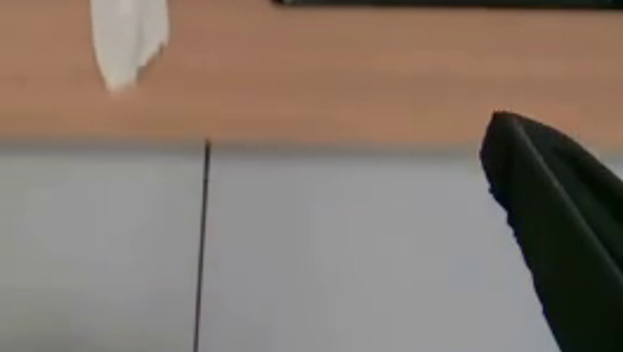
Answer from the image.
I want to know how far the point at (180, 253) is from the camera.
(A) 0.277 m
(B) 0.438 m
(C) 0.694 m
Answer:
(B)
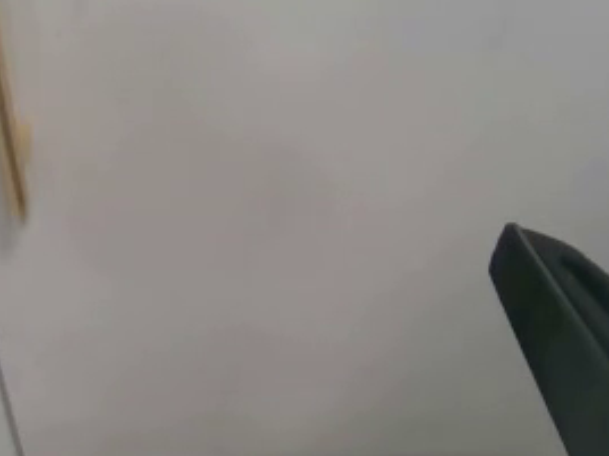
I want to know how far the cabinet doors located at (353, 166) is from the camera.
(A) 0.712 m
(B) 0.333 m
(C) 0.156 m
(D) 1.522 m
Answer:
(B)
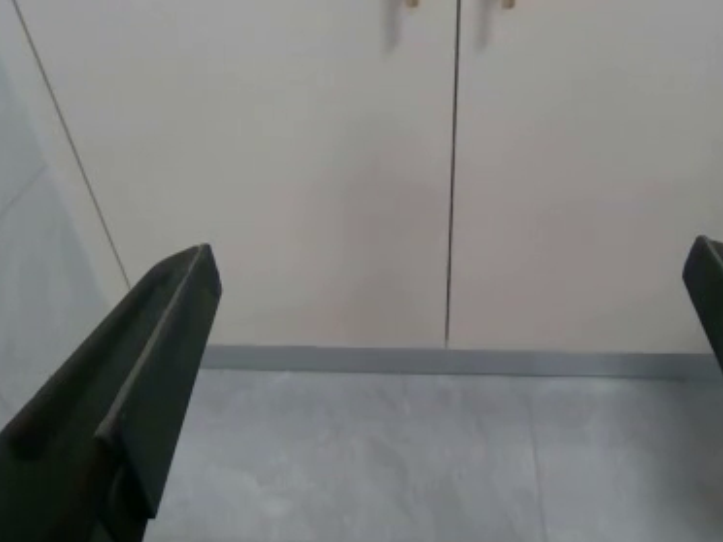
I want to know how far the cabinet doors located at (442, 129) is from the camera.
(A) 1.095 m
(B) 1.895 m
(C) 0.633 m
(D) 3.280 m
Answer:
(C)
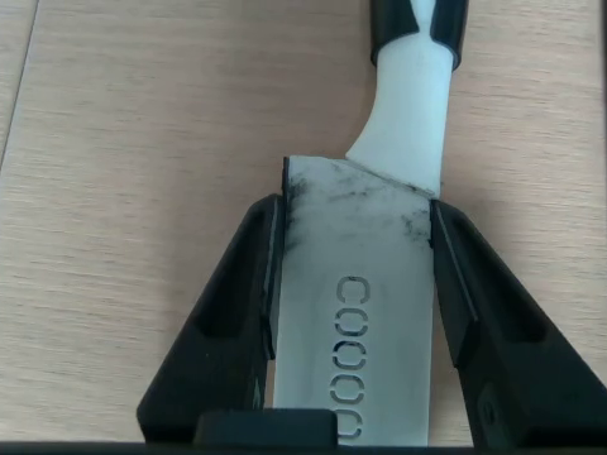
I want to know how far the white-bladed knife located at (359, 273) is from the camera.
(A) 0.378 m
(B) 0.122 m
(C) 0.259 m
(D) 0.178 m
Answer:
(B)
